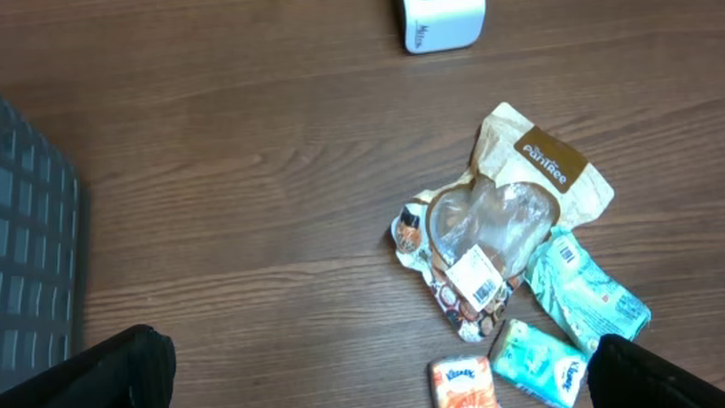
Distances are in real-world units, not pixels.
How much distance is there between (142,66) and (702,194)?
0.64m

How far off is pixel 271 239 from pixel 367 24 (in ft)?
0.92

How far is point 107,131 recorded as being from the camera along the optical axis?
1.599 feet

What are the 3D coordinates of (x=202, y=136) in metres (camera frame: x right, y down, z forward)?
(-0.172, -0.073, 0.485)

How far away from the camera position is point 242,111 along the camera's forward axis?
1.624 ft

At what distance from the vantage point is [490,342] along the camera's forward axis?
419 mm

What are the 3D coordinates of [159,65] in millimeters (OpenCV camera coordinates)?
(-232, -159, 513)

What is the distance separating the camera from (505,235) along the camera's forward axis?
42.4 cm

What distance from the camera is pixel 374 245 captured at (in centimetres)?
44.9

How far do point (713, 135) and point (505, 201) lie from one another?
10.98 inches

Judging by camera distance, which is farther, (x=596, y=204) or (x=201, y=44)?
(x=201, y=44)

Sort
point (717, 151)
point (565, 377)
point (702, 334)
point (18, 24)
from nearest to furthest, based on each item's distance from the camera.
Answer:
point (565, 377) → point (702, 334) → point (717, 151) → point (18, 24)

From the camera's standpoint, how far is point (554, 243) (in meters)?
0.42

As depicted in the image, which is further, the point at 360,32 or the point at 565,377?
the point at 360,32

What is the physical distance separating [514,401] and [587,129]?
299 mm

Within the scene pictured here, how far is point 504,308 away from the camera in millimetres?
424

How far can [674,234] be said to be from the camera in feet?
1.48

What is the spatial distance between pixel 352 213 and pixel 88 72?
34.4cm

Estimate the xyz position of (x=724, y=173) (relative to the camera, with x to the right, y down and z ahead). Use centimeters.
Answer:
(39.8, -3.3, 47.2)

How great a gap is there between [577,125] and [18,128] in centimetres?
52.2

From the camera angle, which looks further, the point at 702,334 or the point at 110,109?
the point at 110,109

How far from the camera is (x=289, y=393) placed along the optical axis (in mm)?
407

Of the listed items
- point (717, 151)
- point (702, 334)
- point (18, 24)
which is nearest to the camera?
point (702, 334)
